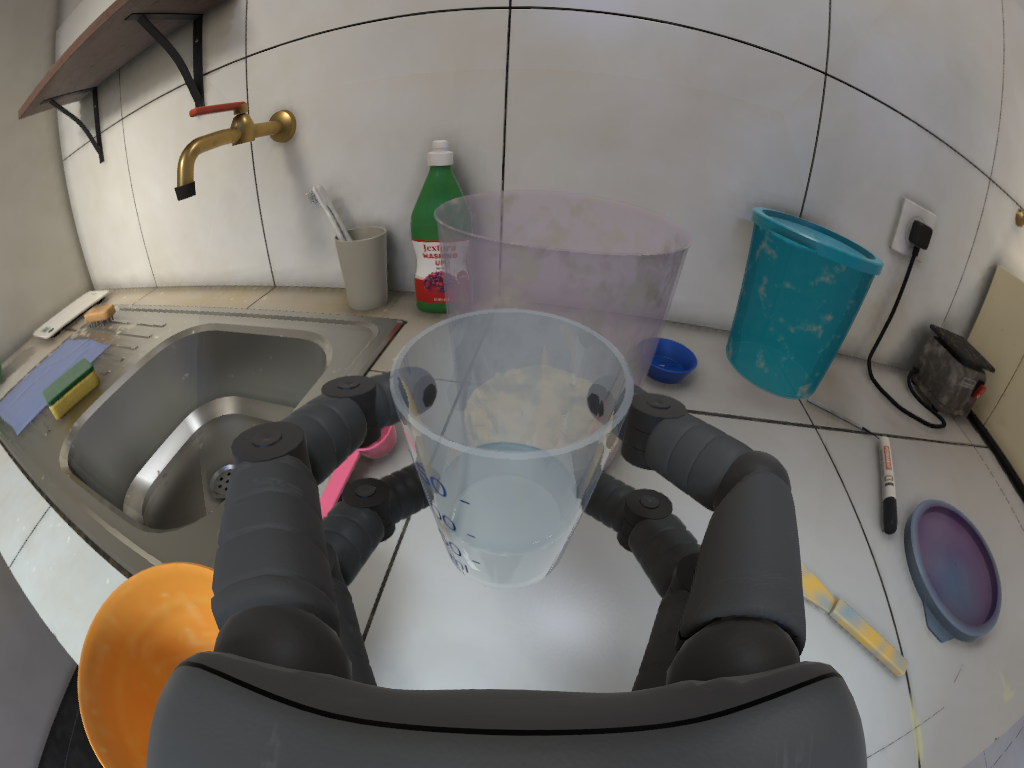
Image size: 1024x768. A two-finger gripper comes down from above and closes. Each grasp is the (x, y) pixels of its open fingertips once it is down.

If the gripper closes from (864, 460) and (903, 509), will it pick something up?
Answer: Yes

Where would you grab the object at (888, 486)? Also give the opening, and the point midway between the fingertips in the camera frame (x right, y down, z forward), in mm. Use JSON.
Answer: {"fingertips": [[867, 476], [900, 492]], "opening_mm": 53, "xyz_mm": [396, 107, 286]}

